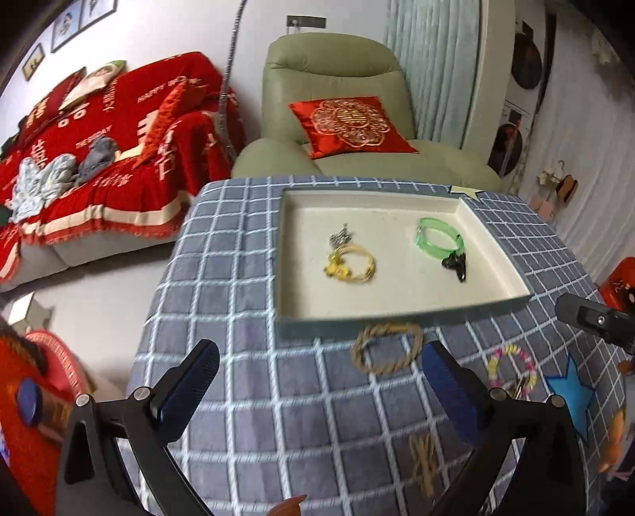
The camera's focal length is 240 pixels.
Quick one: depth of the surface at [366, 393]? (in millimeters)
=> 176 millimeters
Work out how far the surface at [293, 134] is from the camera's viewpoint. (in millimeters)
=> 969 millimeters
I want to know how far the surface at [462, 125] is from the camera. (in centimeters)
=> 93 centimeters
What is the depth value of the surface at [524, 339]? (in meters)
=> 0.20 meters
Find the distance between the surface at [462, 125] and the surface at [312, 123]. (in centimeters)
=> 78 centimeters
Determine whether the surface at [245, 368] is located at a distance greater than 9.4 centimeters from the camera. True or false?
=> True
